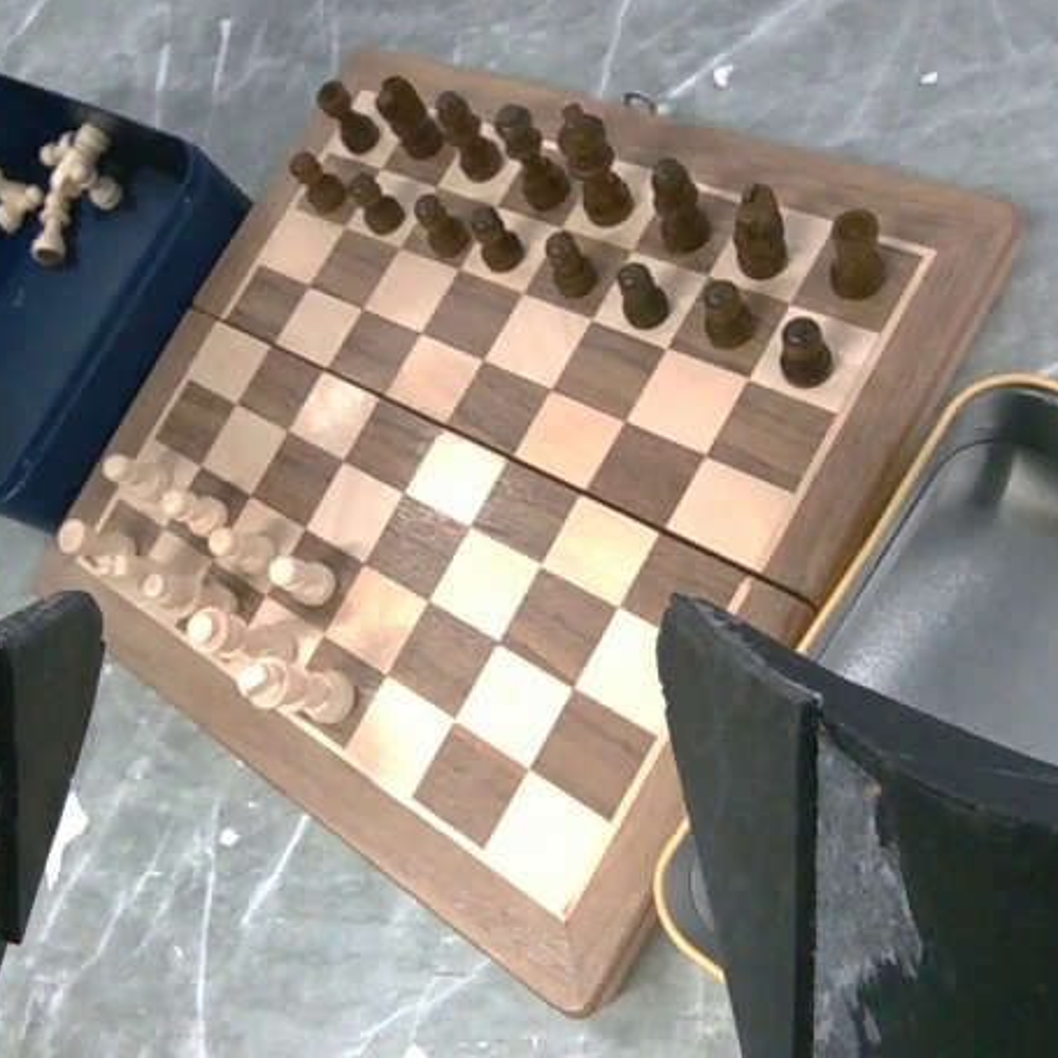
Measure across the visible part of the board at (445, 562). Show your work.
Real size ≈ 28.6 cm
Edges: (310, 810), (687, 124)
Size in pixels = √((687 - 310)² + (810 - 124)²) = 783 px
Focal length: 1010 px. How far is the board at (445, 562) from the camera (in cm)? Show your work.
Distance = focal length · real size / size in pixels = 1010 · 28.6 / 783 = 36.9 cm
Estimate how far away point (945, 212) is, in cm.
32.5
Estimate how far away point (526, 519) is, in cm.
35.2
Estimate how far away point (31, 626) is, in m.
0.126
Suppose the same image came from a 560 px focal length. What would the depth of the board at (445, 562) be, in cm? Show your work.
Distance = focal length · real size / size in pixels = 560 · 28.6 / 783 = 20.5 cm
